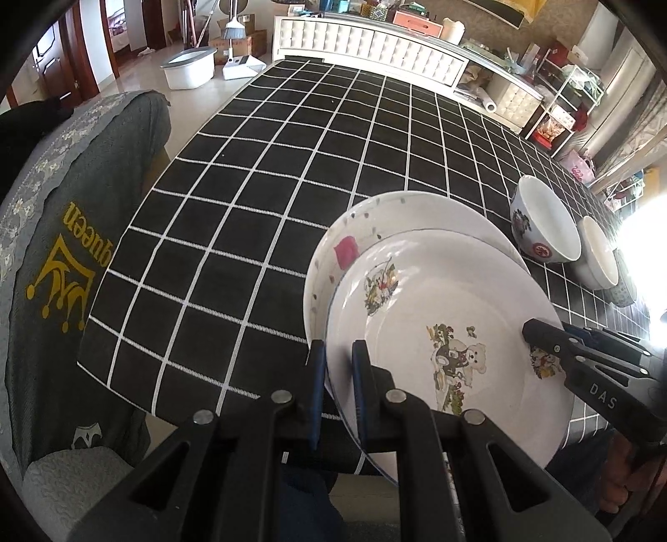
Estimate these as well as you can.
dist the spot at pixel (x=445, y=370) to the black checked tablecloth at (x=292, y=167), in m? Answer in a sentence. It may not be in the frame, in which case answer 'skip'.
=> In the real scene, the spot at pixel (x=445, y=370) and the black checked tablecloth at (x=292, y=167) are separated by 0.220 m, point to point.
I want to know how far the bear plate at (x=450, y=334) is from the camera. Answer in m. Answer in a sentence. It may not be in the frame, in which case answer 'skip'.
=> The depth of the bear plate at (x=450, y=334) is 0.155 m.
